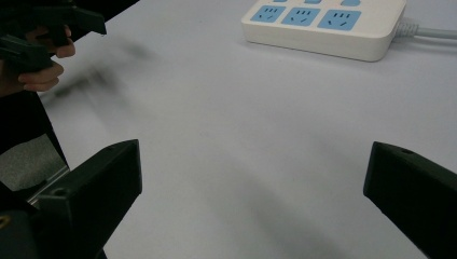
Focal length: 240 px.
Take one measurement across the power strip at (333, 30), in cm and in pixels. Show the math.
Real span ≈ 15.9 cm
Opposite edges: (244, 30), (395, 30)
Span in pixels = 395 - 244 = 151 px
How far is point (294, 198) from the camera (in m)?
0.179
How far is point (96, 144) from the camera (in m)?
0.283
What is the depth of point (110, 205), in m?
0.065
